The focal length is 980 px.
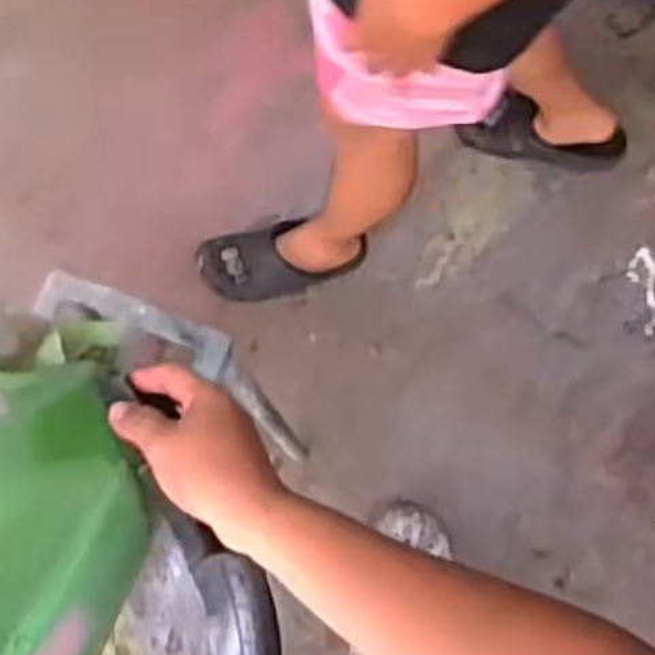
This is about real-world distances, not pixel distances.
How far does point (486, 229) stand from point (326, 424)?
428 mm

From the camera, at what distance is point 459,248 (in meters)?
1.644

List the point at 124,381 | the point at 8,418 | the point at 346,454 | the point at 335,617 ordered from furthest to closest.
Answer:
the point at 346,454 > the point at 124,381 > the point at 8,418 > the point at 335,617

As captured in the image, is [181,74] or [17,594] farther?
[181,74]

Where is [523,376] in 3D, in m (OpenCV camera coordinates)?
(0.322, 0.081, 1.594)

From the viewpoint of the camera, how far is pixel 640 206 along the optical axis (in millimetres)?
1701

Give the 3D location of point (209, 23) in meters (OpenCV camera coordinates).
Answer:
(-0.200, -0.512, 1.702)

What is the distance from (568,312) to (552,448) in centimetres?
23.3

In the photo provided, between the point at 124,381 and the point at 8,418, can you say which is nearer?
the point at 8,418

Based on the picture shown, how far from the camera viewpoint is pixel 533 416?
5.164ft

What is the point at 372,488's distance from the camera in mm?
1541

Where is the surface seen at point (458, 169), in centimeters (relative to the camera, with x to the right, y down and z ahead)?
(22.4, -26.8, 168.8)

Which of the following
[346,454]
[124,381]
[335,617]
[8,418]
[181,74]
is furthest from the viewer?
[181,74]

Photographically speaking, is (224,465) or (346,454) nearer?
(224,465)

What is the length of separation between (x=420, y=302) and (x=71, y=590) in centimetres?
107.3

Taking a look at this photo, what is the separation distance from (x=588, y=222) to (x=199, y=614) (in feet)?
3.813

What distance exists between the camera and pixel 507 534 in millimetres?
1511

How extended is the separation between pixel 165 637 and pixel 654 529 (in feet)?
3.261

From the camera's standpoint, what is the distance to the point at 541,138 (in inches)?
64.07

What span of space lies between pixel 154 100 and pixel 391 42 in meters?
0.918

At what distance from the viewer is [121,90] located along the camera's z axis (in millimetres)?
1740

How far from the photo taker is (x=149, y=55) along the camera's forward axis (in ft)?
5.656

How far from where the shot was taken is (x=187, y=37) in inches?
67.40
